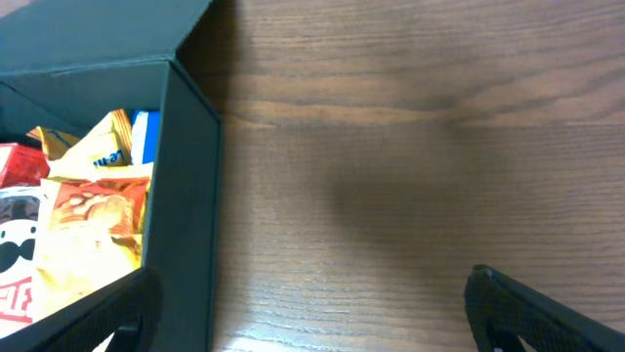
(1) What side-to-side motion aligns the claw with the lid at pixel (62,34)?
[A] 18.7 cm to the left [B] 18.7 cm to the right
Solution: A
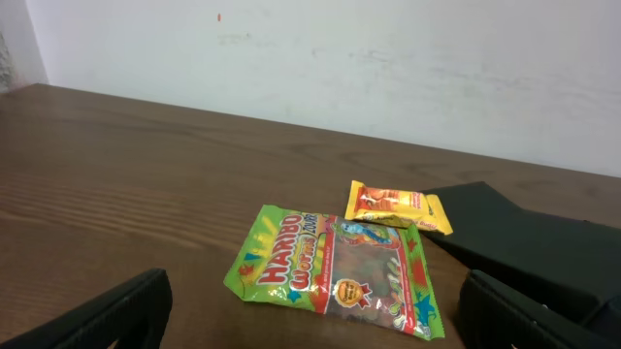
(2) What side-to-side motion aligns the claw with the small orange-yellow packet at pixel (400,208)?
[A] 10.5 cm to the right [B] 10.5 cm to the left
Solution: A
